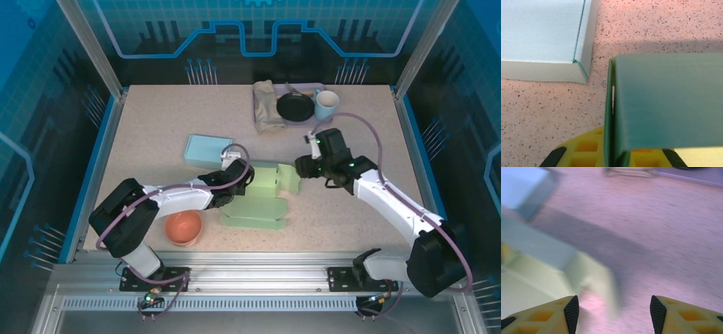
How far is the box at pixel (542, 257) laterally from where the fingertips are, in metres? left: 0.077m
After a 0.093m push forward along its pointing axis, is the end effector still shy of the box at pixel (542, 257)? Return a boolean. false
